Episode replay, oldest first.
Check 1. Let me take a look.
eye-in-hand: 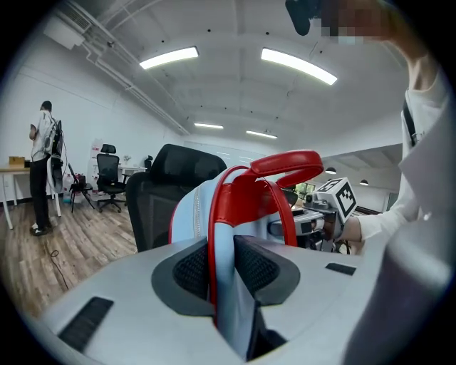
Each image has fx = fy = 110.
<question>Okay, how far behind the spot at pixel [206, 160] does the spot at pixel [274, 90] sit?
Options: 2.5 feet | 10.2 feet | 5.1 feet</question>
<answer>5.1 feet</answer>
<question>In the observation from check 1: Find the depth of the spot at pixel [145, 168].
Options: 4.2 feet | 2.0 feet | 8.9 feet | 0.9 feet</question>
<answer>8.9 feet</answer>
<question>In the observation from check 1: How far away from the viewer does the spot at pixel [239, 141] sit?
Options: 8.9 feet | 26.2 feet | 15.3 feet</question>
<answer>15.3 feet</answer>
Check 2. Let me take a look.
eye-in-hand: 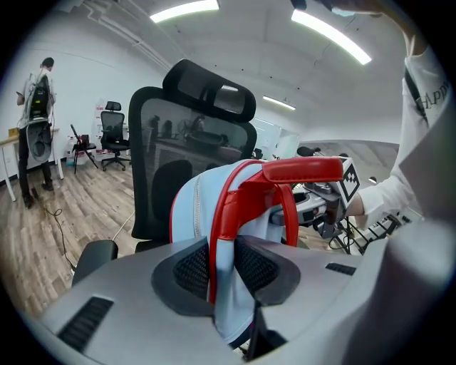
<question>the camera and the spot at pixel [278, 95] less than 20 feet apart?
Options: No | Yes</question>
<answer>Yes</answer>
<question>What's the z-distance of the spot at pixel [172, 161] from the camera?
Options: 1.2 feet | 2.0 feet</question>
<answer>1.2 feet</answer>
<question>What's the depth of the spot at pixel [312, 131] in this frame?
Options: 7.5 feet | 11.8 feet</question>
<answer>11.8 feet</answer>
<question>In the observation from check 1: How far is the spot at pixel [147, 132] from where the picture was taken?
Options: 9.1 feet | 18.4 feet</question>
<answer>9.1 feet</answer>
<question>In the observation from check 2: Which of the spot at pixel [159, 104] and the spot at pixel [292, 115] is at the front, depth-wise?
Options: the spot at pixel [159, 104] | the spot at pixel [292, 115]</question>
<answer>the spot at pixel [159, 104]</answer>
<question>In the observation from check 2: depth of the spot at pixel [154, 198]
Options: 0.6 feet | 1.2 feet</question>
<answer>1.2 feet</answer>
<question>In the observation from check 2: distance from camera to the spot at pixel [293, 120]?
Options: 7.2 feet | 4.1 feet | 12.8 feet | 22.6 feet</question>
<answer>12.8 feet</answer>
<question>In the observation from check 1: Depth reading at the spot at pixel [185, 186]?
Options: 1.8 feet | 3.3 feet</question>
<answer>1.8 feet</answer>
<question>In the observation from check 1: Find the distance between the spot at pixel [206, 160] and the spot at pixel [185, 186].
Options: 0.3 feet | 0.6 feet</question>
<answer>0.6 feet</answer>
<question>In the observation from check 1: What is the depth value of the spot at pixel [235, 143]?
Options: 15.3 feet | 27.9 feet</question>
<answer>15.3 feet</answer>
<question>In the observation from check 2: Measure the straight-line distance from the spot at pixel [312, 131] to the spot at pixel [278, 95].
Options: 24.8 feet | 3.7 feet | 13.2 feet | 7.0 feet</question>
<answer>7.0 feet</answer>
